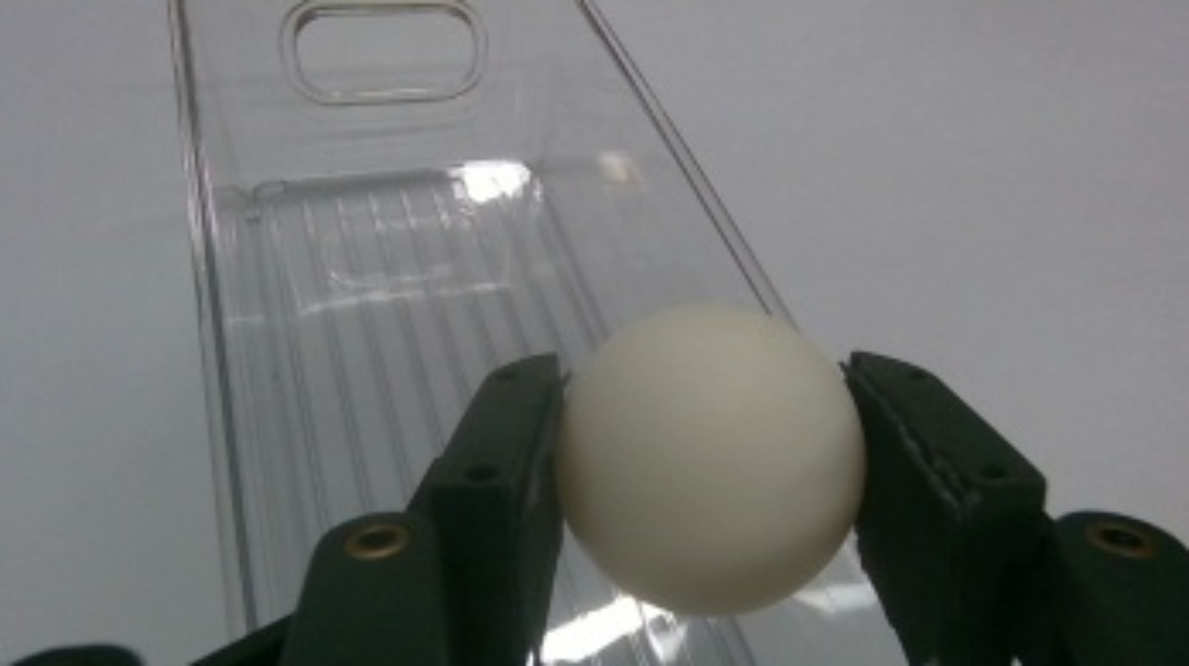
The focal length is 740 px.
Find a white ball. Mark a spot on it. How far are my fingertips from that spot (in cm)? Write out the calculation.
Where the fingertips would meet: pixel (695, 418), depth ~ 11.4 cm
White ball: pixel (708, 435), depth ~ 6.9 cm
Forward = object depth - fingertip depth = 6.9 - 11.4 = -4.5 cm
Right of the fingertips ~ -0.2 cm
Down from the fingertips ~ -0.1 cm
Straight-line distance = sqrt(forward**2 + right**2 + down**2) = sqrt((-4.5)**2 + (-0.2)**2 + (-0.1)**2) = 4.5 cm
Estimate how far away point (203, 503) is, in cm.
17.3
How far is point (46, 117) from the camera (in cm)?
23.1
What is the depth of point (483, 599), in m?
0.074
